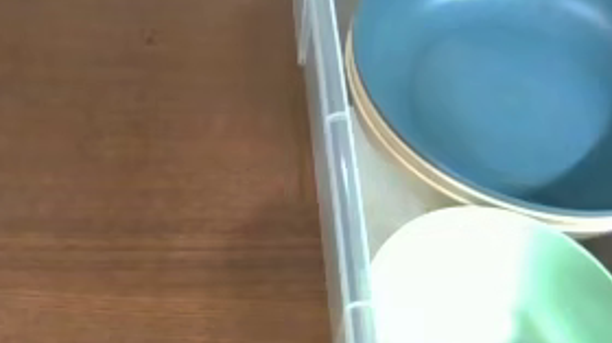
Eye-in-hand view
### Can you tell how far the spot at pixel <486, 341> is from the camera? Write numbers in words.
Thirty-eight centimetres.

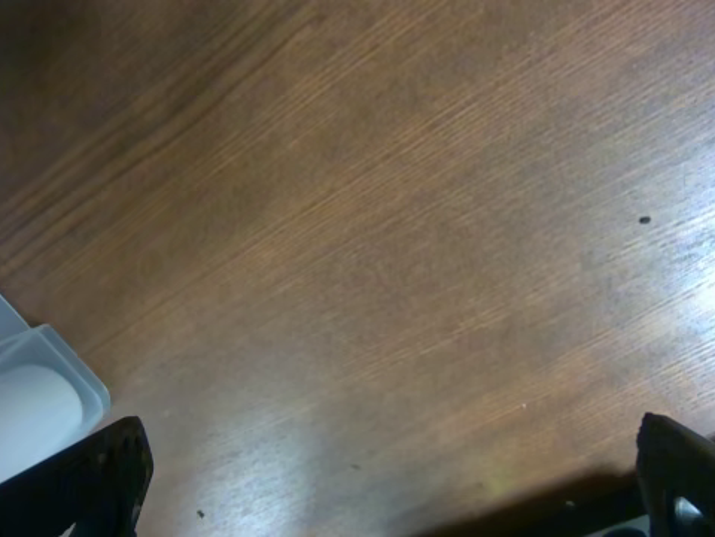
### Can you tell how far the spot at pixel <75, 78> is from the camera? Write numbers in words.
Twenty-seven centimetres.

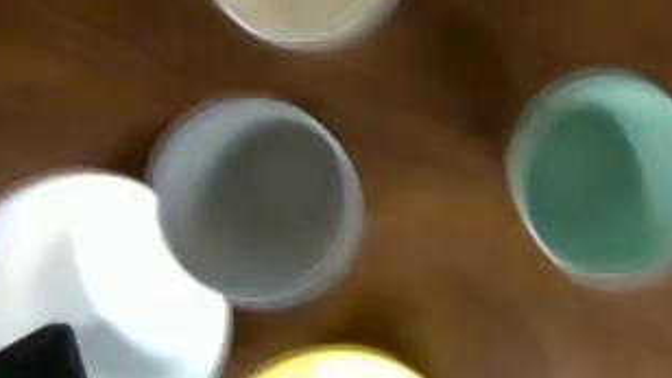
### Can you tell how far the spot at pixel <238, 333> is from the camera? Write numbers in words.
Thirty-seven centimetres.

